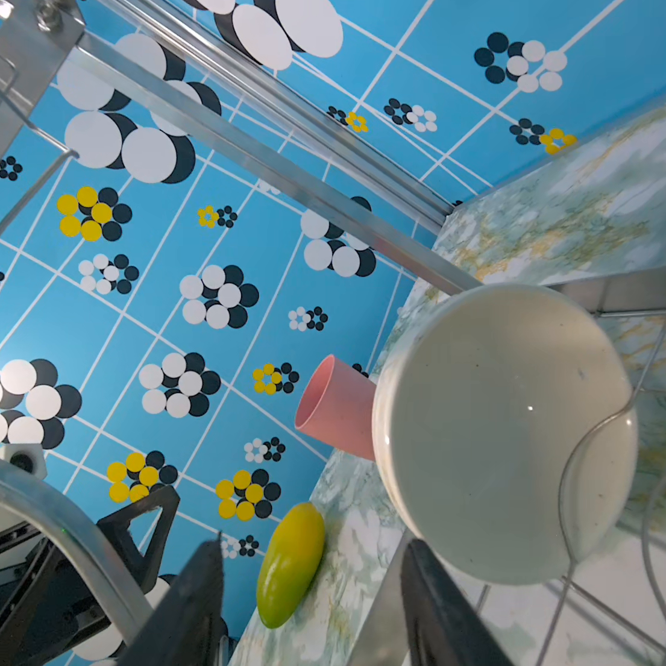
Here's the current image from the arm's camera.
Laterally, the green-yellow fruit at pixel (290,564) lies away from the gripper tips by 12 mm to the left.
The approach-axis offset between the TCP and the green-yellow fruit at pixel (290,564) is 224 mm.
